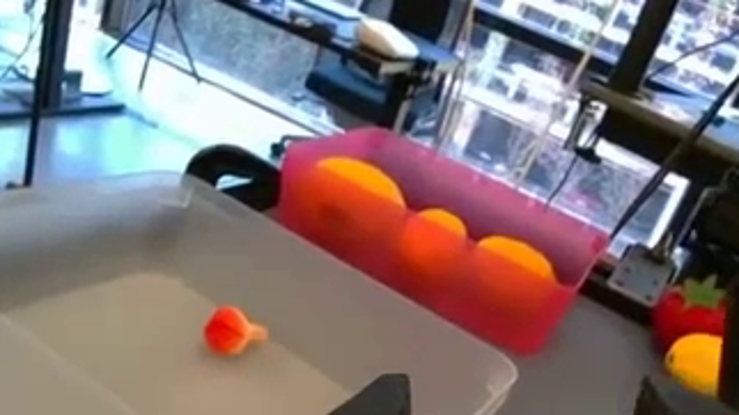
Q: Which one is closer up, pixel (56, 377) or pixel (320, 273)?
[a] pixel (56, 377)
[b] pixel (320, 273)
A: a
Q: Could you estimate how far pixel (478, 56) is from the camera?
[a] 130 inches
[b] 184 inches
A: a
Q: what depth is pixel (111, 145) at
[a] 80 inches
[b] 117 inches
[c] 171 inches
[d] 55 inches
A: b
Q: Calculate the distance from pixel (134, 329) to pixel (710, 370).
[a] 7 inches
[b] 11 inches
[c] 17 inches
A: c
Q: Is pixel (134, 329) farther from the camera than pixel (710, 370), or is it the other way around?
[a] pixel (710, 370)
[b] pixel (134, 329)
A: a
